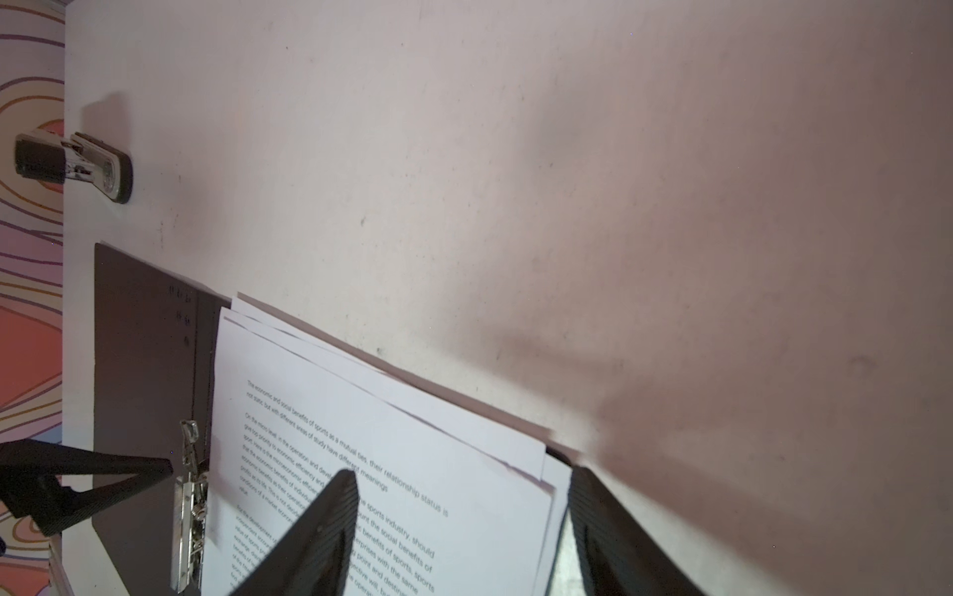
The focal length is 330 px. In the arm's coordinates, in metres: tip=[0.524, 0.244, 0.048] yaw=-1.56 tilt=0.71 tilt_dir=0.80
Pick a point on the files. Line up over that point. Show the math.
Files: pixel (386, 438)
Spot straight below the gripper: (499, 447)
Error right in the picture ≈ -0.054 m
Error up in the picture ≈ -0.007 m, after correcting for the viewing angle (in raw pixels, the point is above the landing spot)
Picture right, in the arm's axes = (cos(yaw), sin(yaw)) = (cos(-1.56), sin(-1.56)) = (0.011, -1.000)
Picture up, in the arm's axes = (-sin(yaw), cos(yaw)) = (1.000, 0.011)
Move = error right × picture right + error up × picture up = -0.054 × (0.011, -1.000) + (-0.007) × (1.000, 0.011) = (-0.008, 0.054) m
New position = tip + move = (0.524, 0.244) + (-0.008, 0.054) = (0.516, 0.298) m
Length of the move = √((-0.008)² + 0.054²) = 0.055 m
Already lined up (within 0.02 m)? 0.055 ≥ 0.02, so no
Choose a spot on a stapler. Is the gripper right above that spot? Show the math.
Stapler: pixel (77, 165)
Spot straight below the gripper: (499, 447)
Error right in the picture ≈ -0.371 m
Error up in the picture ≈ 0.158 m
Picture right, in the arm's axes = (cos(yaw), sin(yaw)) = (cos(-1.56), sin(-1.56)) = (0.011, -1.000)
Picture up, in the arm's axes = (-sin(yaw), cos(yaw)) = (1.000, 0.011)
Move = error right × picture right + error up × picture up = -0.371 × (0.011, -1.000) + 0.158 × (1.000, 0.011) = (0.154, 0.373) m
New position = tip + move = (0.524, 0.244) + (0.154, 0.373) = (0.678, 0.617) m
Length of the move = √(0.154² + 0.373²) = 0.404 m
Lined up (within 0.02 m)? 0.404 ≥ 0.02, so no
